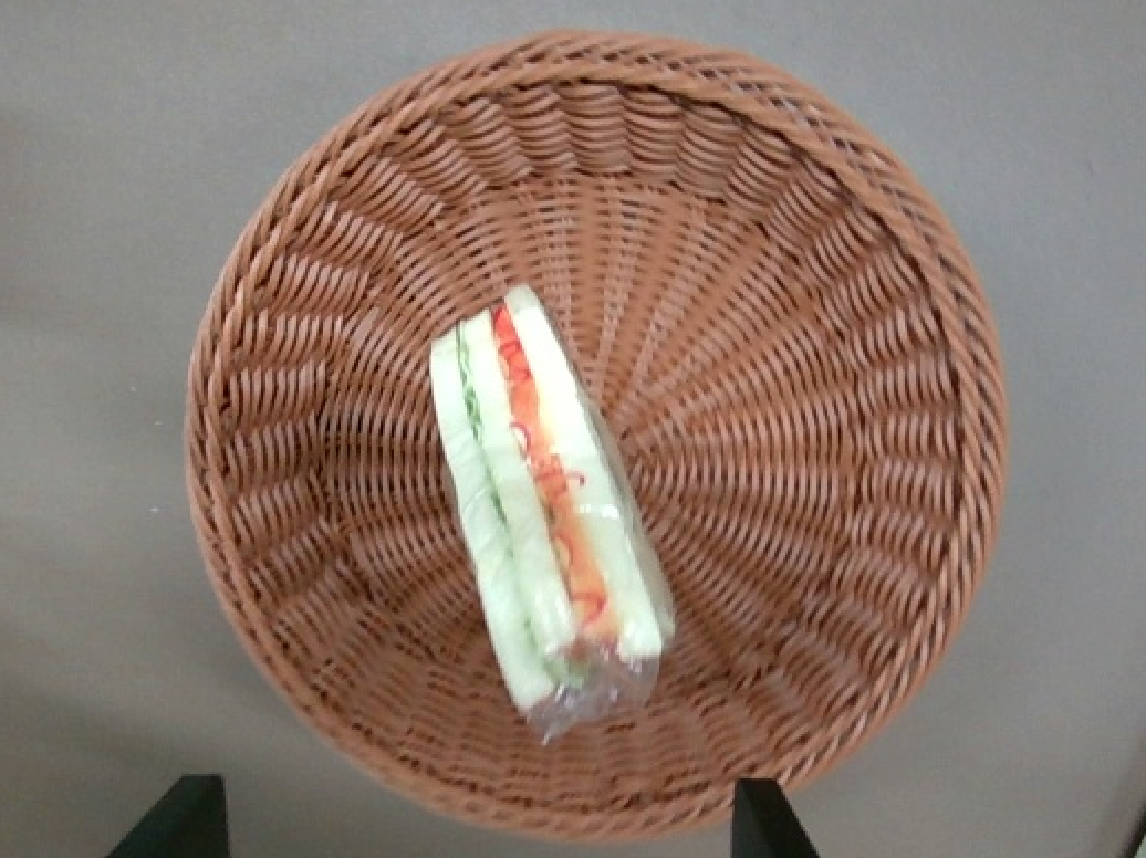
Check whether the width of the basket is under 50 centimeters.
=> yes
